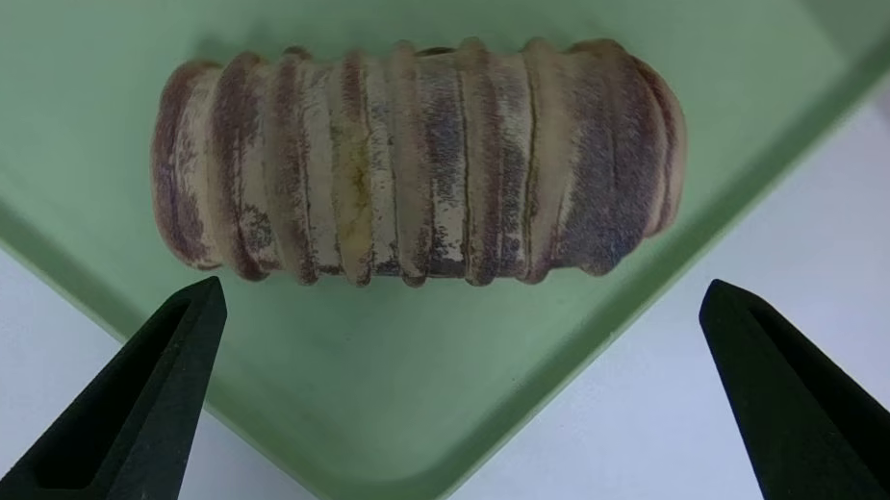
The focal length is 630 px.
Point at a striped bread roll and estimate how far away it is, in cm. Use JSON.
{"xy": [472, 163], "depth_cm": 16.2}
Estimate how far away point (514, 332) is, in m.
0.220
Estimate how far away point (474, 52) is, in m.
0.163
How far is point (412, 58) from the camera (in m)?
0.163
